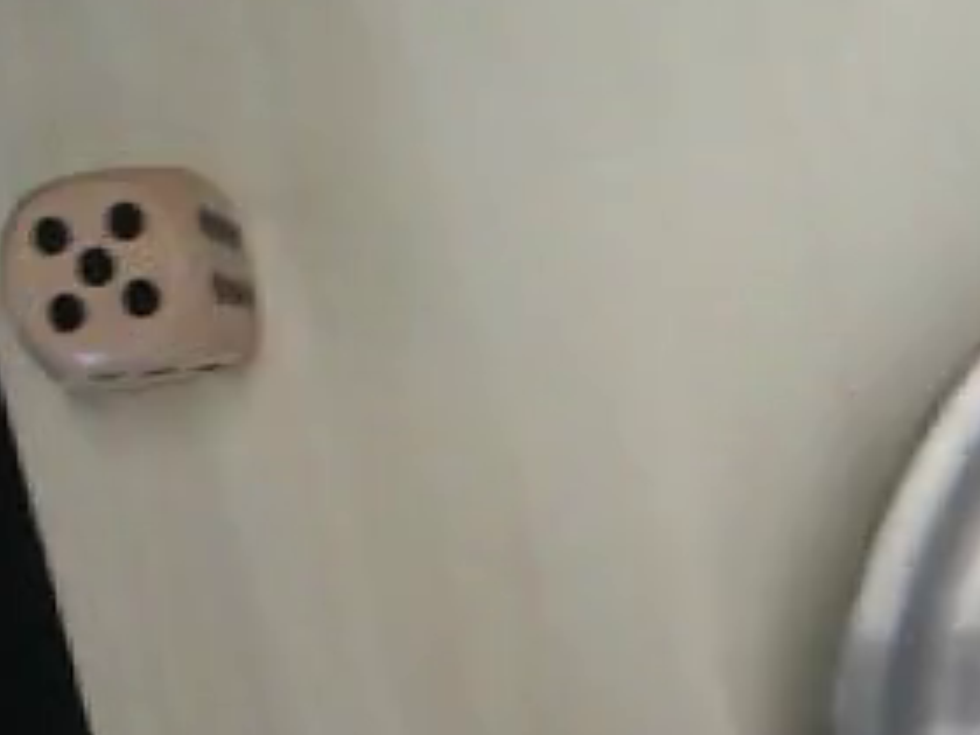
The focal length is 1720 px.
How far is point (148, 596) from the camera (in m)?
0.28
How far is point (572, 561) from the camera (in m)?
0.27
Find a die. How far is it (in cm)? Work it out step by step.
Position in the image: (127, 285)
Edge pixels: (5, 293), (248, 259)
Size in pixels = √((248 − 5)² + (293 − 259)²) = 245 px
True size ≈ 3.7 cm
Depth = focal length × true size / size in pixels = 1720 × 3.7 / 245 = 26.0 cm
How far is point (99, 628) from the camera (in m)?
0.28
